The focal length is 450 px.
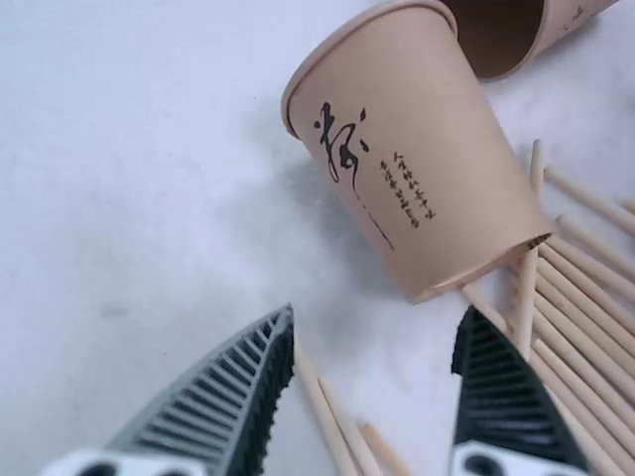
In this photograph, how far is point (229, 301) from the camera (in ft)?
0.555

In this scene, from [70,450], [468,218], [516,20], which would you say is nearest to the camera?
[468,218]

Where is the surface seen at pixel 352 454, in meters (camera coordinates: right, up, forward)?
(0.014, -0.070, 0.143)

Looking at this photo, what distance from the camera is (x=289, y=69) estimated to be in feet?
0.695

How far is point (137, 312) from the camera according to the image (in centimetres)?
17.1

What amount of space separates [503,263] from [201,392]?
0.114 meters

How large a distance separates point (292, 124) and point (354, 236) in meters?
0.049

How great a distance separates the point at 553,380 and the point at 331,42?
4.91 inches

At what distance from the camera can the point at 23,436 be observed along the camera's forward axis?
158 millimetres

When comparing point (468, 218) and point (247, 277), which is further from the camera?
point (247, 277)

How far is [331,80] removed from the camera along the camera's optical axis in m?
0.134

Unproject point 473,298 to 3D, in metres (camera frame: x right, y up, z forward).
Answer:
(0.058, -0.023, 0.159)

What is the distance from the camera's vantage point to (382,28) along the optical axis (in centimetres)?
12.9

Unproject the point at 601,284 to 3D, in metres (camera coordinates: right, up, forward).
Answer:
(0.102, -0.018, 0.156)

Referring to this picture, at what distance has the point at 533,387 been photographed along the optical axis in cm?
10.0

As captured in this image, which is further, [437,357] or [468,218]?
[437,357]

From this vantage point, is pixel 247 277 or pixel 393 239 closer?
pixel 393 239

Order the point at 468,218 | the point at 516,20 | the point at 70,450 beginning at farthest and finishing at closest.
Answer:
the point at 516,20 > the point at 70,450 > the point at 468,218

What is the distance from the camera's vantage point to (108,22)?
237 millimetres

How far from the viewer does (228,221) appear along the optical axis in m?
0.183

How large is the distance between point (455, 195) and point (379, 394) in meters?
0.073

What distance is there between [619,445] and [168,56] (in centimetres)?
23.9

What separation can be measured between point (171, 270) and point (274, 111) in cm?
8.3
